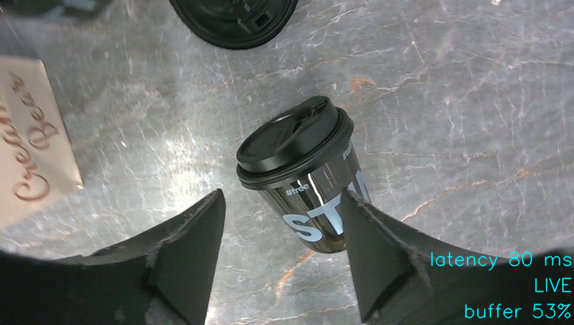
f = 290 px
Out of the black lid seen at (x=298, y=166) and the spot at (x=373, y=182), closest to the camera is the black lid seen at (x=298, y=166).
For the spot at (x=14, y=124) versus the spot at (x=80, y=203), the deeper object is the spot at (x=80, y=203).
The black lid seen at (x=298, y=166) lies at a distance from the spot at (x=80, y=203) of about 22.2 centimetres.
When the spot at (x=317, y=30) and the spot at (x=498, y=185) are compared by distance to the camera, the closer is the spot at (x=317, y=30).
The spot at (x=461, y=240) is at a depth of 29.1 centimetres.
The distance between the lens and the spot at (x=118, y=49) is 23.7 centimetres.
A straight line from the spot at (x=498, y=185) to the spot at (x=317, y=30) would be 22.3 centimetres long.
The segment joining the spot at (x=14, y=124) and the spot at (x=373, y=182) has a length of 28.3 centimetres.
